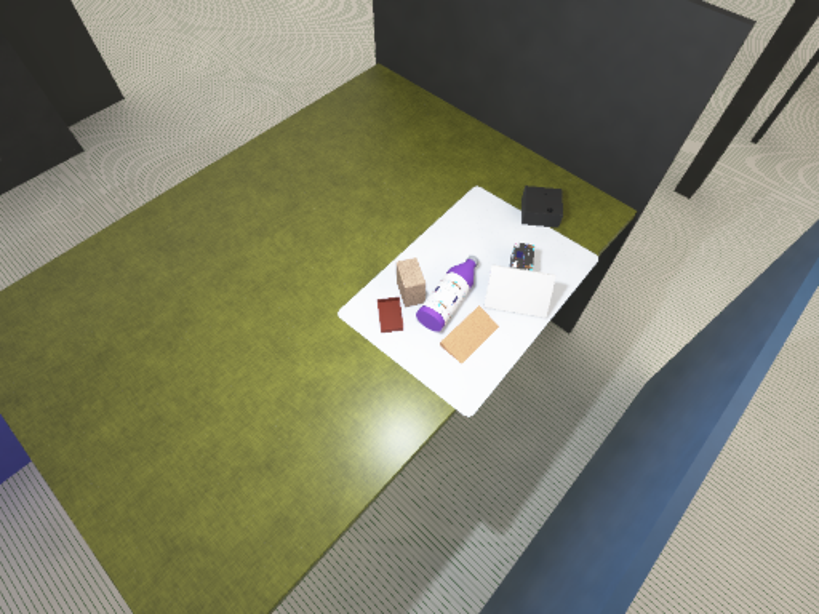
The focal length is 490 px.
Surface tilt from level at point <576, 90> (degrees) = 90°
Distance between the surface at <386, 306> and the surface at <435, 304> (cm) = 13 centimetres
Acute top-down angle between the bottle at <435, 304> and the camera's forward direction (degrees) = 32°
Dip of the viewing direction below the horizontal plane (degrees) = 58°
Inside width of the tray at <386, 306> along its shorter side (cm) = 5 centimetres
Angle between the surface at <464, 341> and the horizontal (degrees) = 19°
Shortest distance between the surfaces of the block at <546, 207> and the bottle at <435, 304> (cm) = 19 centimetres
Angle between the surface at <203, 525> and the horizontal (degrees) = 0°
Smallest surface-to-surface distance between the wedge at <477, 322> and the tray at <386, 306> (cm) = 9 centimetres
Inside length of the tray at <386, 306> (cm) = 8 centimetres
